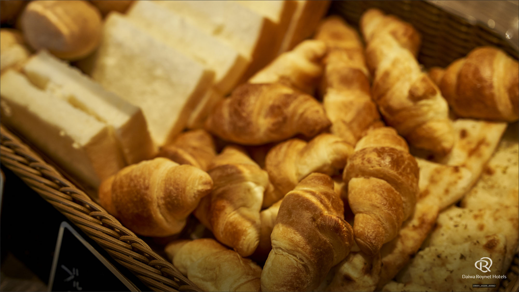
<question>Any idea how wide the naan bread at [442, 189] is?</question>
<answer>9.2 cm</answer>
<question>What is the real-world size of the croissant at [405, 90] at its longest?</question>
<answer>12.0 cm</answer>
